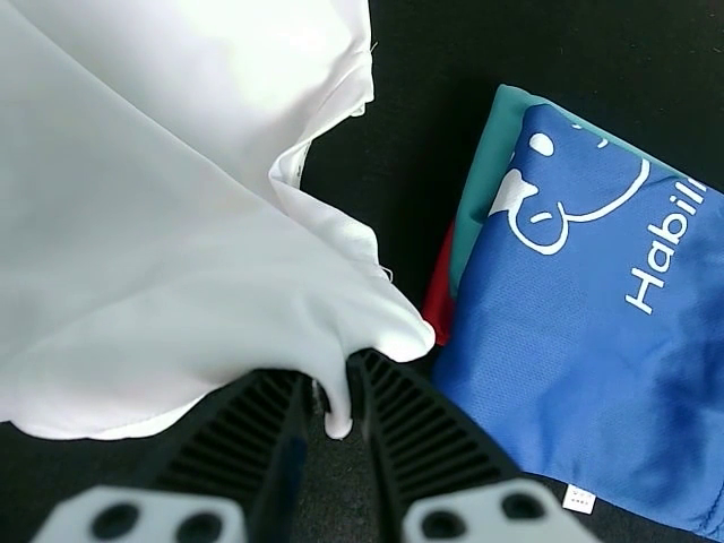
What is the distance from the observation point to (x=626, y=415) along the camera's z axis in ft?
0.785

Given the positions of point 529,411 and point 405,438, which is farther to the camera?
point 529,411

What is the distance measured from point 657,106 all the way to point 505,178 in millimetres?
161

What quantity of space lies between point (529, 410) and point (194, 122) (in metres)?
0.189

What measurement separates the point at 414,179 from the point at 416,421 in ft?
0.627

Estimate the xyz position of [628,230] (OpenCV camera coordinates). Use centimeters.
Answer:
(12.3, -1.6, 23.3)

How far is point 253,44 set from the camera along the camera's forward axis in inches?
8.98

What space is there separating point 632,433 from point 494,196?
0.423 feet

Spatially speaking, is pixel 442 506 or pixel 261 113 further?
pixel 261 113

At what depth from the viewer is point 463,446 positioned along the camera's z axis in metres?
0.091

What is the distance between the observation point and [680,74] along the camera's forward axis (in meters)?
0.323

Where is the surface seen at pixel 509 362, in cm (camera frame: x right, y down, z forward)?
(6.3, 4.0, 21.2)

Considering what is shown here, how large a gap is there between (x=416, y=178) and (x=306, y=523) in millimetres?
180

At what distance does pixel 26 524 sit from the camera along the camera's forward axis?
216mm

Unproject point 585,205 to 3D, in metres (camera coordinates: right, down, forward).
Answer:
(0.100, -0.026, 0.225)

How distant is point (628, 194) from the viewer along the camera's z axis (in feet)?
0.765

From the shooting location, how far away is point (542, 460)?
0.231m

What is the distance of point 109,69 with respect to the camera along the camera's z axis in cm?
21.2

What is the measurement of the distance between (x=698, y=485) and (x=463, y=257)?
6.19 inches

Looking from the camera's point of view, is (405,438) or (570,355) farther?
(570,355)

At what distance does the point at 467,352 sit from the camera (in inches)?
8.24
